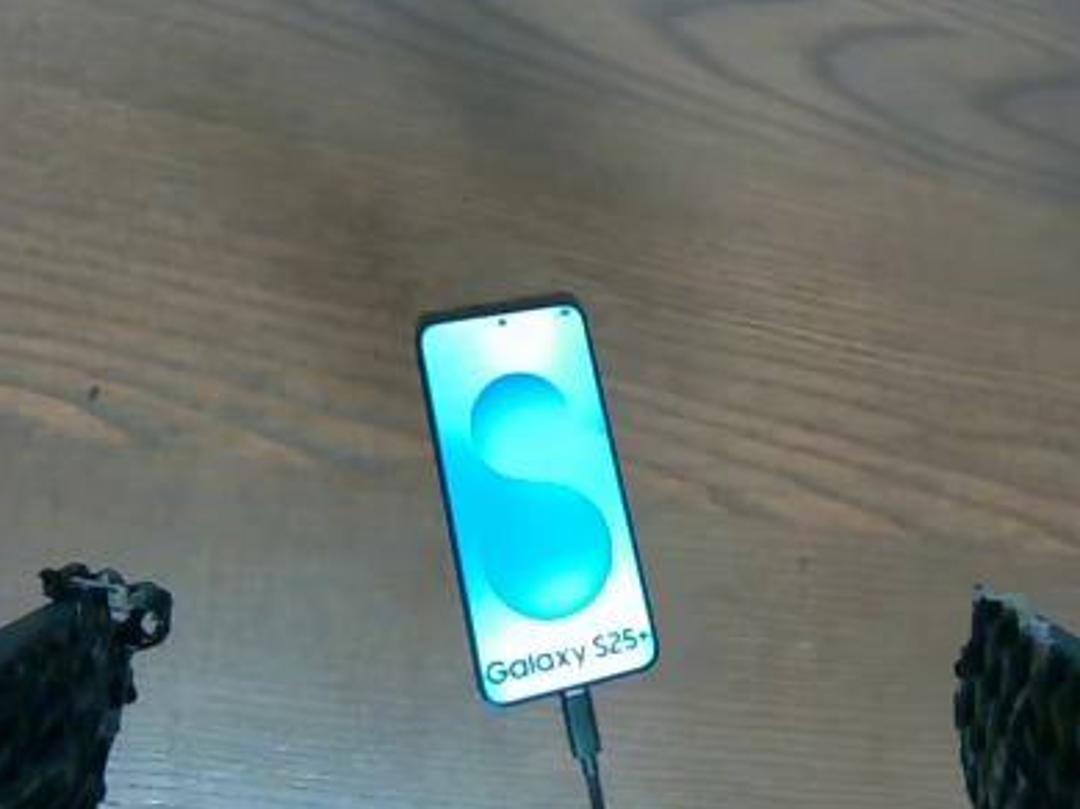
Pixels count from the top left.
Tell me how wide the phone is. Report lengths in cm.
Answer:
The real-world width of the phone is close to 7.5 centimetres.
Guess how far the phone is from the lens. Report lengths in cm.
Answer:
Judging by eye, the phone is 36.7 centimetres from the camera.
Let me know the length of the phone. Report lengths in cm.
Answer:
The estimate for the length of the phone is 15.9 centimetres.
